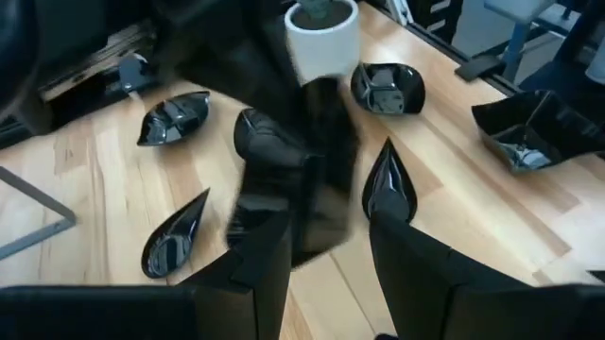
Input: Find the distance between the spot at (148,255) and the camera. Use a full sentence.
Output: The distance from the camera to the spot at (148,255) is 29.4 centimetres.
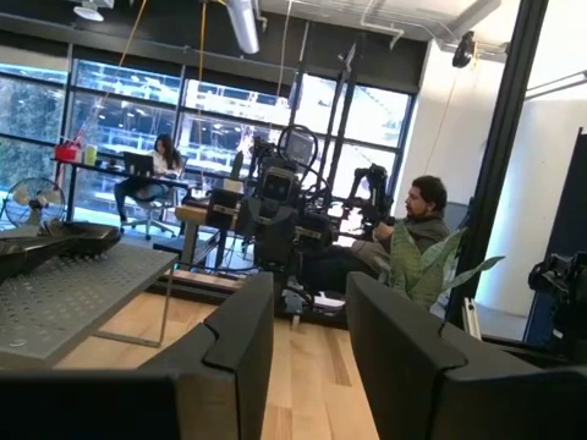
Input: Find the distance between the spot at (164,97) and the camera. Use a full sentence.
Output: The distance from the camera to the spot at (164,97) is 401.2 centimetres.
